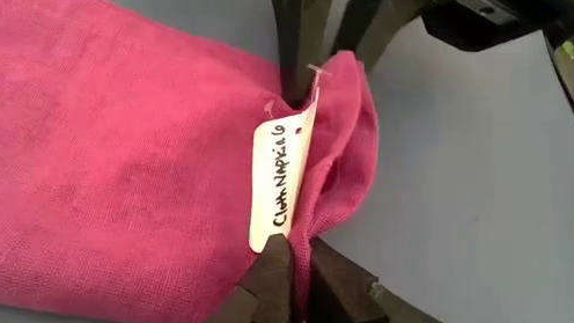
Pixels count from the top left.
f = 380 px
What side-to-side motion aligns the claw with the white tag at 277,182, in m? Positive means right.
-0.004
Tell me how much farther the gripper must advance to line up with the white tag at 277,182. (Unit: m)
0.015
